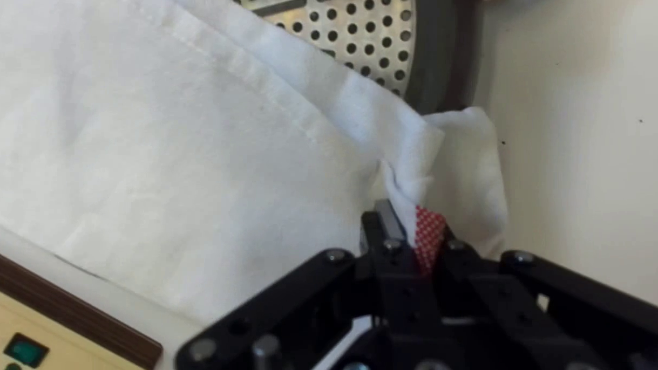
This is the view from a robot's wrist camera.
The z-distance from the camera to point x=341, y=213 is 18 cm.
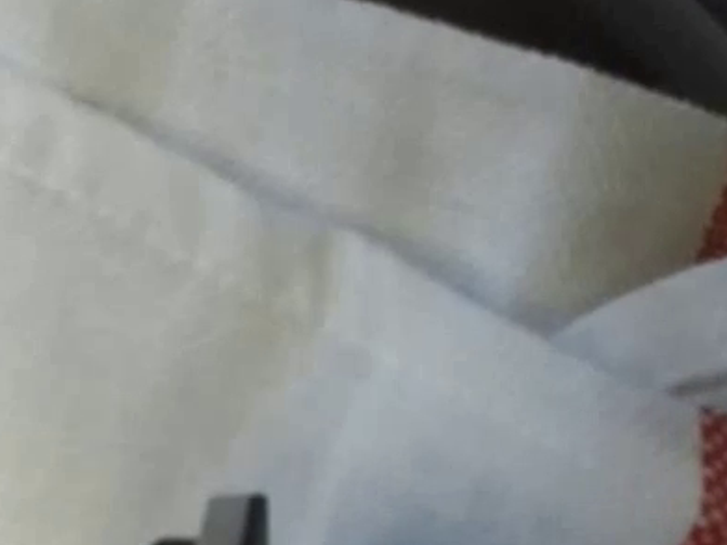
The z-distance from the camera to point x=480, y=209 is 18 cm.
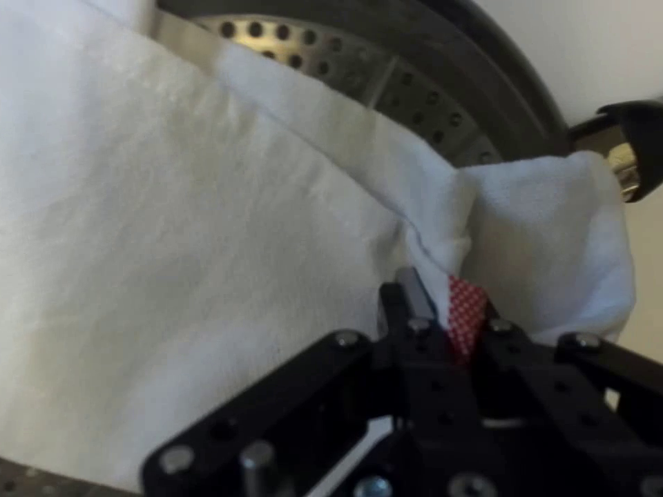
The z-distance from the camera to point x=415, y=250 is 16 cm.
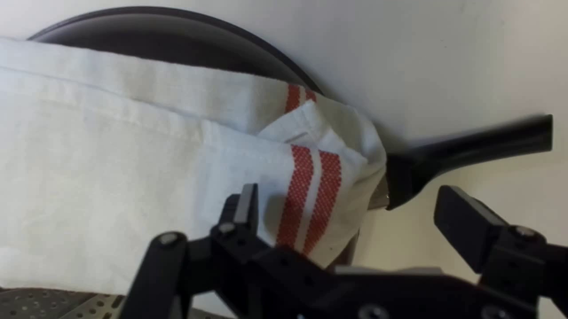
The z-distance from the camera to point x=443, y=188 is 16 cm.
